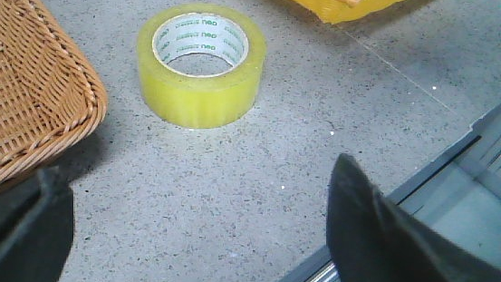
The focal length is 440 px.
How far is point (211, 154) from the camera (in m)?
0.361
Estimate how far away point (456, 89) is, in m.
0.417
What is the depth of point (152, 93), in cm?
36.8
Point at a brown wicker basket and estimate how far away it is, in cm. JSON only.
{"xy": [13, 93], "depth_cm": 37.4}
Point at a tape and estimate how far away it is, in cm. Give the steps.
Location: (187, 100)
Opposite edges: (138, 66), (262, 66)
Span in the image = 262 - 138 = 124 px
Actual span ≈ 10.1 cm
Depth = focal length · actual span / span in the image = 440 · 10.1 / 124 = 35.8 cm
